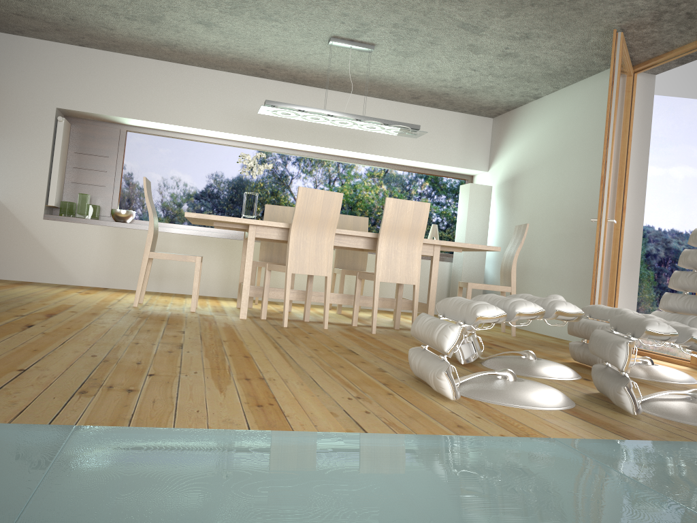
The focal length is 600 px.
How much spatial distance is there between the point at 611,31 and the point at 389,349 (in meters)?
2.98

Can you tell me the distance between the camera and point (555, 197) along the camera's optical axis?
5.94 m

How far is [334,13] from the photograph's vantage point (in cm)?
477

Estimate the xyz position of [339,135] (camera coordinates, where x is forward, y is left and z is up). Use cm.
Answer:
(691, 10, 123)

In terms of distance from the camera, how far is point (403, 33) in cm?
501

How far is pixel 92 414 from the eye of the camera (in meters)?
1.71

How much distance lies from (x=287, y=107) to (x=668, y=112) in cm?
1655

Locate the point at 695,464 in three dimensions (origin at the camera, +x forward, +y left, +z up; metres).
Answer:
(1.81, -1.04, -0.66)

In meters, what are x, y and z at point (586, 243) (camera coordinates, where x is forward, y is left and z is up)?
(5.41, -2.13, 0.00)

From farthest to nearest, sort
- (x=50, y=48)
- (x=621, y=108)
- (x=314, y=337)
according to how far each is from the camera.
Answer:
1. (x=50, y=48)
2. (x=621, y=108)
3. (x=314, y=337)

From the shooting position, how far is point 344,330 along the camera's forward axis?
4.49m

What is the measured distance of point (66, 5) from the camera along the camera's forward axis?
5.15 m

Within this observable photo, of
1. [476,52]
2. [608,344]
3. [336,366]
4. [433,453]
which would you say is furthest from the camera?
[476,52]

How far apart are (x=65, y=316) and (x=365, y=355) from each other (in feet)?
6.22

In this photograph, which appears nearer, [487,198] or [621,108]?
[621,108]

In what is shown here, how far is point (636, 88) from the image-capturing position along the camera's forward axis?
17.5 ft

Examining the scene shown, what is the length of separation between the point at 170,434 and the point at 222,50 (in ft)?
16.3

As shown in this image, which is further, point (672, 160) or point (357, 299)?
point (672, 160)

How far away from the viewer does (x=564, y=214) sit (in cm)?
577

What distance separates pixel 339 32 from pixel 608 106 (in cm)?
225

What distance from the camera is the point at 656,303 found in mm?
17786

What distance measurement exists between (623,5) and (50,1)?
4.53 m

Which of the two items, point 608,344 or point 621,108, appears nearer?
point 608,344
